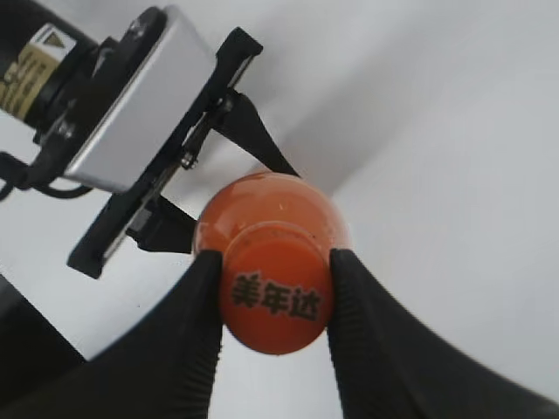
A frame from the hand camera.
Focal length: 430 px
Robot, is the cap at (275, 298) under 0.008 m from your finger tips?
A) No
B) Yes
A
